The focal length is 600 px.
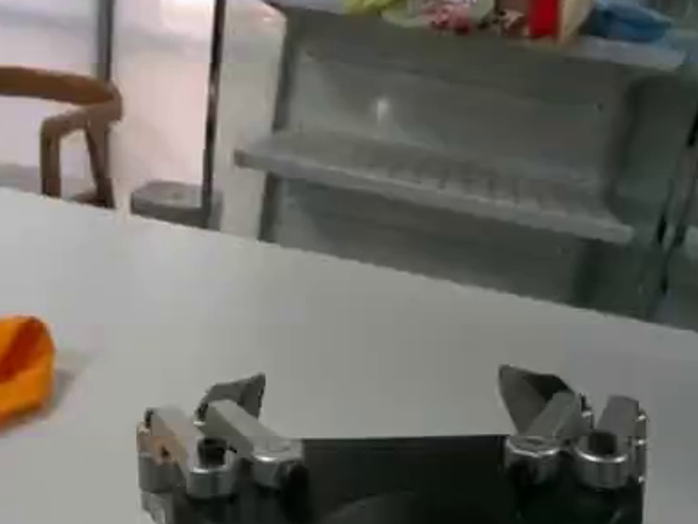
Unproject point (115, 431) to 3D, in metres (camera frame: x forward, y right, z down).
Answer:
(0.348, -0.135, 0.098)

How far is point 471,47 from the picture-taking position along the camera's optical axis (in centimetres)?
152.2

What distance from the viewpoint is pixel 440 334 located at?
20.49 inches

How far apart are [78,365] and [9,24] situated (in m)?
2.107

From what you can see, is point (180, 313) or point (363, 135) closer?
point (180, 313)

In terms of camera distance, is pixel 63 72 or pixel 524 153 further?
pixel 63 72

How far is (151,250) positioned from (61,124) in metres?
1.073

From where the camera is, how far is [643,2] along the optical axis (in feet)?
4.663

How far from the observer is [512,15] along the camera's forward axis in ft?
3.721

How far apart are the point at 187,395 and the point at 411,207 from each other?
4.347ft

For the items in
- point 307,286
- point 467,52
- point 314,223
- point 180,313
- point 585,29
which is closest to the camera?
point 180,313

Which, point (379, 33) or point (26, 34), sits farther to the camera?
point (26, 34)

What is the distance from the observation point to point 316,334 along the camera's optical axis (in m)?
0.489

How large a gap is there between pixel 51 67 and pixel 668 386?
7.162ft

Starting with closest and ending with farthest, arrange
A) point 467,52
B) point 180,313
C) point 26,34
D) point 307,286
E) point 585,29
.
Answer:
1. point 180,313
2. point 307,286
3. point 585,29
4. point 467,52
5. point 26,34

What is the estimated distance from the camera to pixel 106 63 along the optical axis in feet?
6.581

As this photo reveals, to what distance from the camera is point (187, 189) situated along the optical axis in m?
1.876

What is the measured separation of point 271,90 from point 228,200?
1.064ft

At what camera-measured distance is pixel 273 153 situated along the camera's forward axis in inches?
54.93

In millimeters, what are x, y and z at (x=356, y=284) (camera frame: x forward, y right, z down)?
(596, 8, 22)

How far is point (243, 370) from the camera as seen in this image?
1.393 feet

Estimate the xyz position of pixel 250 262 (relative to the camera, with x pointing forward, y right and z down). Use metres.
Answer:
(0.613, -0.100, 0.001)

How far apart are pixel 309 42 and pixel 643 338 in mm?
1296
